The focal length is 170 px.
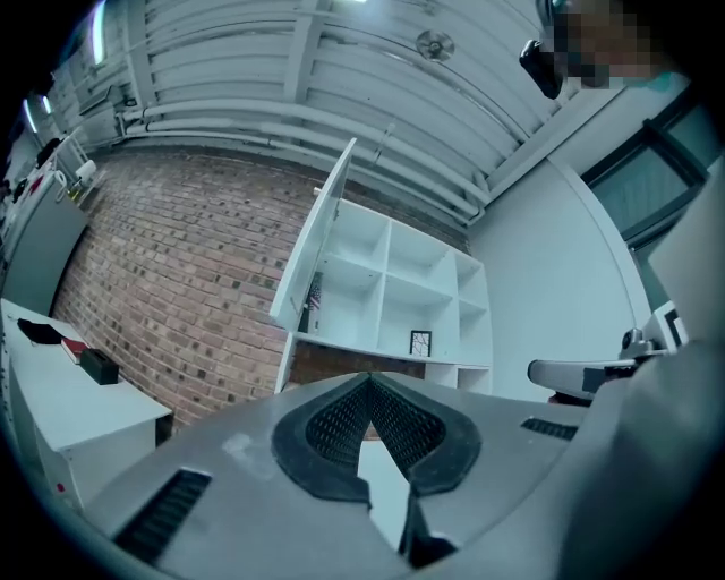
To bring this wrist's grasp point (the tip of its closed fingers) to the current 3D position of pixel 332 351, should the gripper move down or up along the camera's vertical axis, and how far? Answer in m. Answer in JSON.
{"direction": "down", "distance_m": 0.252}

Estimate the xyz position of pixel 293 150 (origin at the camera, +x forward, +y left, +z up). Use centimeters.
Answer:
(101.7, 54.3, 105.0)

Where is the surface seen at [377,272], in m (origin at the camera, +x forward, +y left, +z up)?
(0.697, -0.048, 0.070)

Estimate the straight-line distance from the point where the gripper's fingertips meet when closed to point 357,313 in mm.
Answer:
732

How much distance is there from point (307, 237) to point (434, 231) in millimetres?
1390

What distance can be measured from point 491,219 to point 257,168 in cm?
202.7

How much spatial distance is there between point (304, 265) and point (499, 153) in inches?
74.27

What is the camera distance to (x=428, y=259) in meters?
1.043

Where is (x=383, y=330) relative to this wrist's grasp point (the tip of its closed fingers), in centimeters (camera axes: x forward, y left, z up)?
(75.5, -8.1, -15.8)

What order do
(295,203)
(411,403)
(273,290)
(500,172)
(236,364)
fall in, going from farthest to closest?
(500,172), (295,203), (273,290), (236,364), (411,403)

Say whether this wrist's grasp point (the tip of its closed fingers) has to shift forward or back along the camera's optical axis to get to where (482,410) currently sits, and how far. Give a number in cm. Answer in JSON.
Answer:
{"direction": "back", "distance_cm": 6.3}

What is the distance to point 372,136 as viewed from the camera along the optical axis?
35.49 inches

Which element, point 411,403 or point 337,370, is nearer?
point 411,403

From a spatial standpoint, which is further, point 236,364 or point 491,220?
point 491,220

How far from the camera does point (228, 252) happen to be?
2.492 feet

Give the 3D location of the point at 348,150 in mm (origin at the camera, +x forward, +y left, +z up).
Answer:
(442, 55, 433)

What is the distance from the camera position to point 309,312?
0.590m

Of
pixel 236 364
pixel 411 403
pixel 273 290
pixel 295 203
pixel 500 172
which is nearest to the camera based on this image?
pixel 411 403

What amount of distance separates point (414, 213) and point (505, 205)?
0.855 meters

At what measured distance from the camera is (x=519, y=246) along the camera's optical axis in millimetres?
1021

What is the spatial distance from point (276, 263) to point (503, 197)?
6.274 feet

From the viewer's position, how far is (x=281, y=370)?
44.5 centimetres

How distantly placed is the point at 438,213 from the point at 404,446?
1.802 m

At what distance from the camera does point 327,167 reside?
1205 mm

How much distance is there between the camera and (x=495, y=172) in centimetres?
117.9

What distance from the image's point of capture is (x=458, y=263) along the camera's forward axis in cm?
100.3

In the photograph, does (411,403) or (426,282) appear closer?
(411,403)
